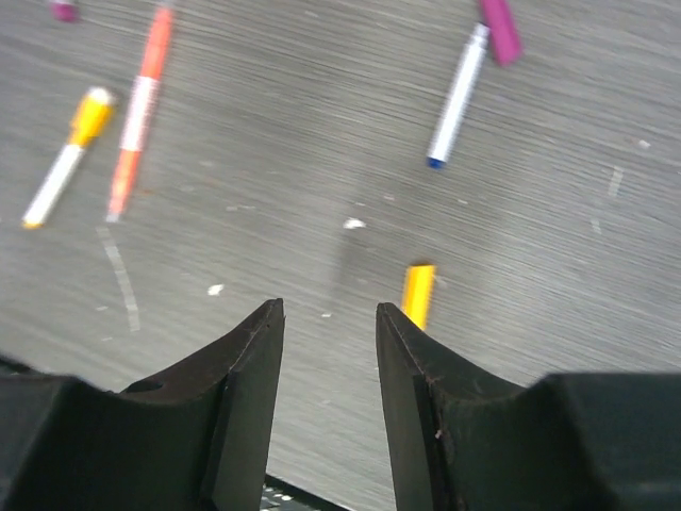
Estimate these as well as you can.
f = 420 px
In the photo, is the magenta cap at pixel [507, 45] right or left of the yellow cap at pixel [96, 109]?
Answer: right
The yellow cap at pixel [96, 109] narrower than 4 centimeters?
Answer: yes
